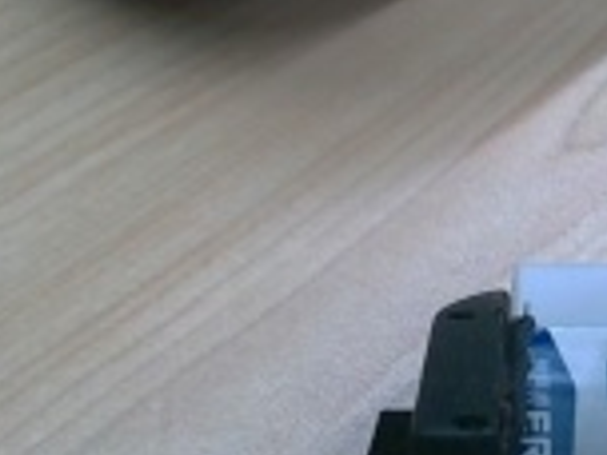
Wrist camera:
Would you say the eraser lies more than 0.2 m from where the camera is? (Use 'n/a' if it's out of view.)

No.

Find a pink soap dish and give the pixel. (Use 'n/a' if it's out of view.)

n/a

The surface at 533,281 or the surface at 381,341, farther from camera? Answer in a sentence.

The surface at 381,341 is the farther one.

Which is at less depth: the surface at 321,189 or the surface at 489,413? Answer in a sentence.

The surface at 489,413 is the nearer one.

